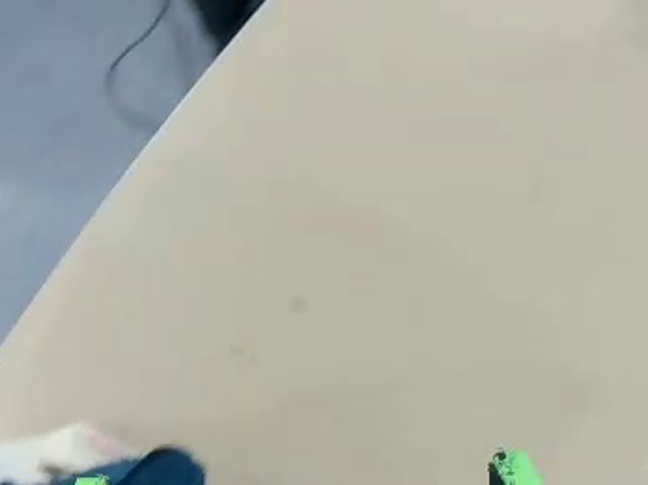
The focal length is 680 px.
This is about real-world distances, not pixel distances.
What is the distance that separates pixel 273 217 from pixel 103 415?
0.679ft

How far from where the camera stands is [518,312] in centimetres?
50.1

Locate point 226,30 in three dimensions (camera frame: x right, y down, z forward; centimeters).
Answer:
(-22.2, -49.3, 150.9)

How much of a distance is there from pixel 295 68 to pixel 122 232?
0.206 metres

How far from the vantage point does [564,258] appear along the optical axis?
0.511 meters

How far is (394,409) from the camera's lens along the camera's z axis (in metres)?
0.485

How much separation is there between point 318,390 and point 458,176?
204 mm

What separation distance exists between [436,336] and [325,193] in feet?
0.473

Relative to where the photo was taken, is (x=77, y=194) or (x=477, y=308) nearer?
(x=477, y=308)

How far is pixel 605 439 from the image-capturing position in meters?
0.465

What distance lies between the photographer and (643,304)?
494mm

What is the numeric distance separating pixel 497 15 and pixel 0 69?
1.609 metres

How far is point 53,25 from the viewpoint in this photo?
1779 mm

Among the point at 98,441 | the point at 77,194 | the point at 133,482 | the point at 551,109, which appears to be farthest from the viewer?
the point at 77,194

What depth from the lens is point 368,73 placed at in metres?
0.574

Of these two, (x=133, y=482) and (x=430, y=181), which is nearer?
(x=133, y=482)

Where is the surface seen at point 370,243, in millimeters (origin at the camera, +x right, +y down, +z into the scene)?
(36, 0, 527)

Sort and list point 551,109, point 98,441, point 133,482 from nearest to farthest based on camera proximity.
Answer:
point 133,482, point 98,441, point 551,109

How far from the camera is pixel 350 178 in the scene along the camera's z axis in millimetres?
545

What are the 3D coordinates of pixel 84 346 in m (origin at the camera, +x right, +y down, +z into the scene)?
(-0.193, 0.081, 0.518)

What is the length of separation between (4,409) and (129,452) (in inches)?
4.85

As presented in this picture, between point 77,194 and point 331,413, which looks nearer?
point 331,413

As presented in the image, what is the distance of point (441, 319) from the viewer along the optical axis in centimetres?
50.3
